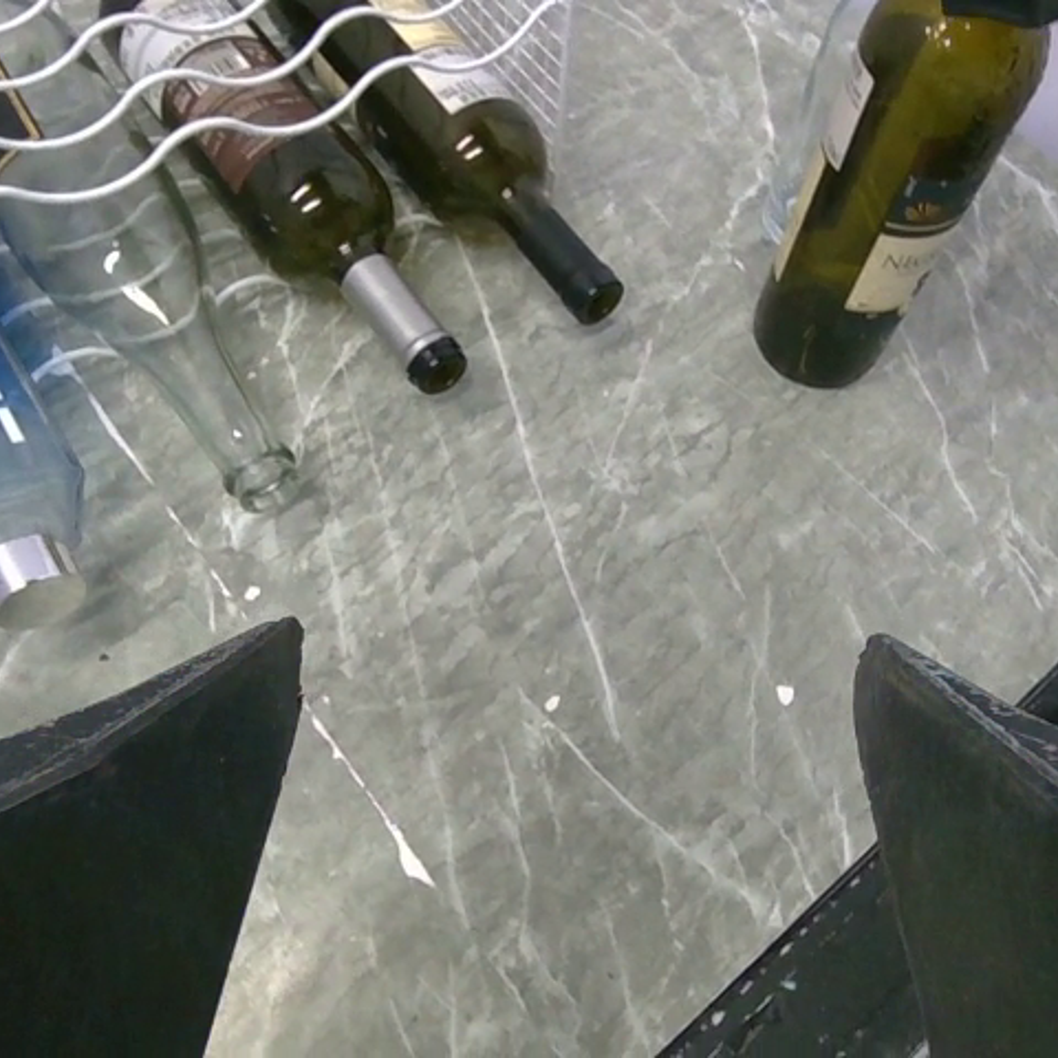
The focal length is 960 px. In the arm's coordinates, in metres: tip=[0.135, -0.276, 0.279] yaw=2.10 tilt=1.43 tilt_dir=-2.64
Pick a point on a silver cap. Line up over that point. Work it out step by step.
Silver cap: pixel (29, 583)
Spot straight below the gripper: (481, 922)
Error right in the picture ≈ -0.180 m
Error up in the picture ≈ 0.104 m
Picture right, in the arm's axes = (cos(yaw), sin(yaw)) = (cos(2.10), sin(2.10)) = (-0.505, 0.863)
Picture up, in the arm's axes = (-sin(yaw), cos(yaw)) = (-0.863, -0.505)
Move = error right × picture right + error up × picture up = -0.180 × (-0.505, 0.863) + 0.104 × (-0.863, -0.505) = (0.001, -0.208) m
Goal = tip + move = (0.135, -0.276) + (0.001, -0.208) = (0.136, -0.484) m
Length of the move = √(0.001² + (-0.208)²) = 0.208 m
Lined up before moving (within 0.02 m)? 0.208 ≥ 0.02, so no
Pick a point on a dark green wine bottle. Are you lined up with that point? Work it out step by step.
Dark green wine bottle: pixel (944, 71)
Spot straight below the gripper: (481, 922)
Error right in the picture ≈ 0.144 m
Error up in the picture ≈ 0.280 m
Picture right, in the arm's axes = (cos(yaw), sin(yaw)) = (cos(2.10), sin(2.10)) = (-0.505, 0.863)
Picture up, in the arm's axes = (-sin(yaw), cos(yaw)) = (-0.863, -0.505)
Move = error right × picture right + error up × picture up = 0.144 × (-0.505, 0.863) + 0.280 × (-0.863, -0.505) = (-0.314, -0.017) m
Goal = tip + move = (0.135, -0.276) + (-0.314, -0.017) = (-0.179, -0.293) m
Length of the move = √((-0.314)² + (-0.017)²) = 0.314 m
Lined up (within 0.02 m)? 0.314 ≥ 0.02, so no
